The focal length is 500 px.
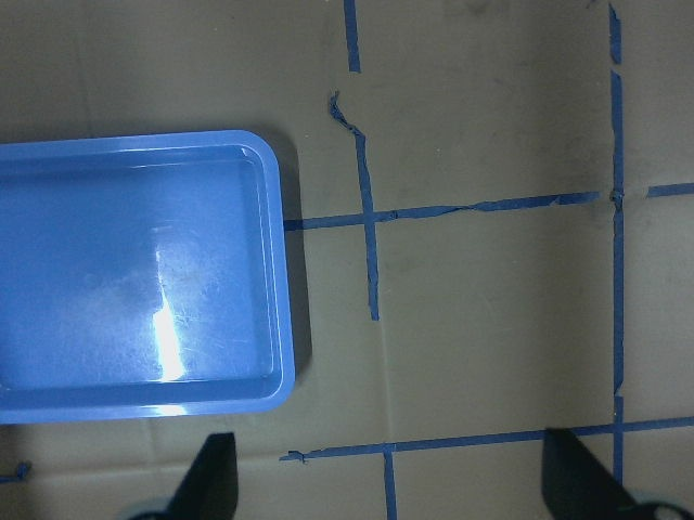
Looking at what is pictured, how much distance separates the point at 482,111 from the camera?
18.40 inches

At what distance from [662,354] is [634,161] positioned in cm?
19.7

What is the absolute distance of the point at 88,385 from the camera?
20.14 inches

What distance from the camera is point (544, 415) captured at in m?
0.516

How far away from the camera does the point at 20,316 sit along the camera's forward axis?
50.0cm

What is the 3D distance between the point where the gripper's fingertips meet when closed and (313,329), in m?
0.347

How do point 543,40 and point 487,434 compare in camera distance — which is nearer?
point 543,40

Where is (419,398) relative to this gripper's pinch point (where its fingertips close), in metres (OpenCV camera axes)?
(0.056, 0.085, 0.354)

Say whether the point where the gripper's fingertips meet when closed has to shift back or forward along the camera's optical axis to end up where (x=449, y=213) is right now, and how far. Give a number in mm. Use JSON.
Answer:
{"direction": "forward", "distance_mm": 324}

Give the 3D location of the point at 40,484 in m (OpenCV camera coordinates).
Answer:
(-0.334, 0.244, 0.531)

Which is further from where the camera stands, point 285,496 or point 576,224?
point 285,496

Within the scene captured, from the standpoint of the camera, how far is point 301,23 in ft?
1.494

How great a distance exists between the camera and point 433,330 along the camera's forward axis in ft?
1.647

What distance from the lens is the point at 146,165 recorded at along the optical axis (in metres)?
0.473

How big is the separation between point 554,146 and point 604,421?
0.287 m

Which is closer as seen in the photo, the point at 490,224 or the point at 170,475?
the point at 490,224

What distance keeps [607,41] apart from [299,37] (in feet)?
0.924

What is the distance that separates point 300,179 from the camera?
478 millimetres

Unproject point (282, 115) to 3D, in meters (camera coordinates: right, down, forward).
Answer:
(-0.066, -0.132, 0.469)

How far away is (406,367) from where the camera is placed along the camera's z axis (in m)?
0.508

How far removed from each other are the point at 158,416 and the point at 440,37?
448 mm

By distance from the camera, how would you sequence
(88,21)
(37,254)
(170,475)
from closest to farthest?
(88,21), (37,254), (170,475)

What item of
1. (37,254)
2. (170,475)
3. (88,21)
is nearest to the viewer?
(88,21)

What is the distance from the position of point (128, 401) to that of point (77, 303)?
0.109 m

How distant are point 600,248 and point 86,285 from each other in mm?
506

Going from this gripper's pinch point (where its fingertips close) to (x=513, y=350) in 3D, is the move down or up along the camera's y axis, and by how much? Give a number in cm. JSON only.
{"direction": "down", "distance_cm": 3.5}

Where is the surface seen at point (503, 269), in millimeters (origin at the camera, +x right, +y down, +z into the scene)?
(147, 12, 492)
